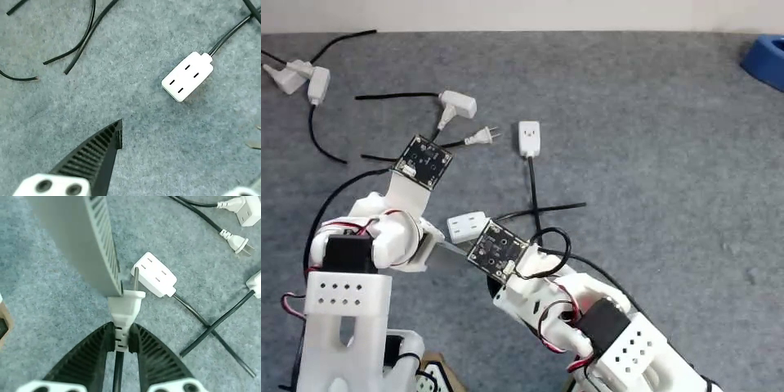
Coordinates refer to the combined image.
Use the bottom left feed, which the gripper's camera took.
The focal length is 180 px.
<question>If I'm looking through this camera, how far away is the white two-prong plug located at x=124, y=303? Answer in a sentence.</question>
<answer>Seen from the camera, the white two-prong plug located at x=124, y=303 lies at a depth of 0.11 m.</answer>
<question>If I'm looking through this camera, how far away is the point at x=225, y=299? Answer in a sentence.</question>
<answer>Seen from the camera, the point at x=225, y=299 lies at a depth of 0.24 m.</answer>
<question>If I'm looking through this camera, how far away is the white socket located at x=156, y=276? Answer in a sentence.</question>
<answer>Seen from the camera, the white socket located at x=156, y=276 lies at a depth of 0.21 m.</answer>
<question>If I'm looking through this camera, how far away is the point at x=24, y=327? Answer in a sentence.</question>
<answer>Seen from the camera, the point at x=24, y=327 lies at a depth of 0.18 m.</answer>
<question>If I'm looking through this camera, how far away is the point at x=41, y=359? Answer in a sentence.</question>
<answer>Seen from the camera, the point at x=41, y=359 lies at a depth of 0.18 m.</answer>
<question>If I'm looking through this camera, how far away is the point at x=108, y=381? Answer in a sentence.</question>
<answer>Seen from the camera, the point at x=108, y=381 lies at a depth of 0.18 m.</answer>
